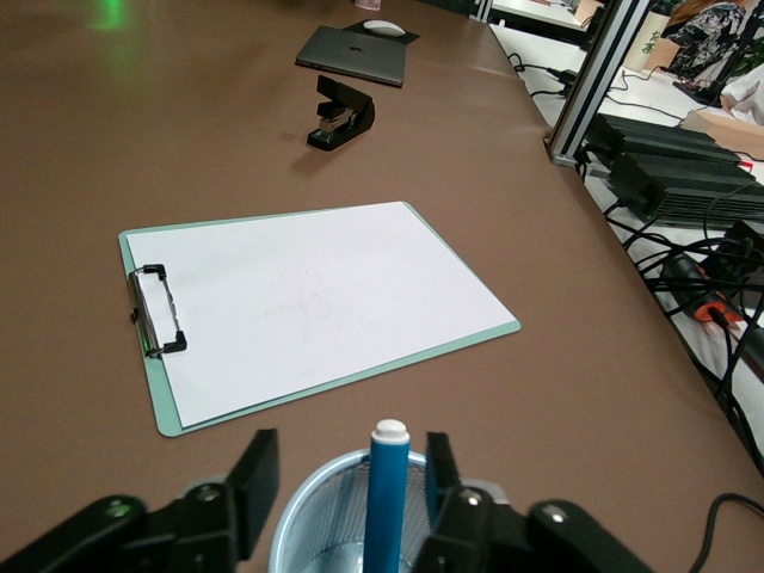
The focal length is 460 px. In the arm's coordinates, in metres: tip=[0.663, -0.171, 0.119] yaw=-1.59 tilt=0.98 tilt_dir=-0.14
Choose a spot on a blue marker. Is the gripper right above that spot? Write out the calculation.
Blue marker: at (388, 460)
Where the gripper would land: (336, 523)
Gap right in the picture ≈ 0.013 m
Gap up in the picture ≈ 0.002 m
Picture right, in the arm's axes = (cos(yaw), sin(yaw)) = (cos(-1.59), sin(-1.59)) = (-0.019, -1.000)
Picture up, in the arm's axes = (-sin(yaw), cos(yaw)) = (1.000, -0.019)
Move = gap right * picture right + gap up * picture up = 0.013 * (-0.019, -1.000) + 0.002 * (1.000, -0.019) = (0.002, -0.013) m
New position = tip + move = (0.663, -0.171) + (0.002, -0.013) = (0.665, -0.184) m
Length of the move = sqrt(0.002^2 + (-0.013)^2) = 0.013 m
Lined up (within 0.02 m)? 0.013 < 0.02, so yes
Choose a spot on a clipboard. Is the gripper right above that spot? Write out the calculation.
Clipboard: at (277, 309)
Where the gripper would land: (336, 523)
Gap right in the picture ≈ -0.054 m
Gap up in the picture ≈ 0.192 m
Picture right, in the arm's axes = (cos(yaw), sin(yaw)) = (cos(-1.59), sin(-1.59)) = (-0.019, -1.000)
Picture up, in the arm's axes = (-sin(yaw), cos(yaw)) = (1.000, -0.019)
Move = gap right * picture right + gap up * picture up = -0.054 * (-0.019, -1.000) + 0.192 * (1.000, -0.019) = (0.193, 0.050) m
New position = tip + move = (0.663, -0.171) + (0.193, 0.050) = (0.856, -0.121) m
Length of the move = sqrt(0.193^2 + 0.050^2) = 0.199 m
Lined up (within 0.02 m)? 0.199 >= 0.02, so no
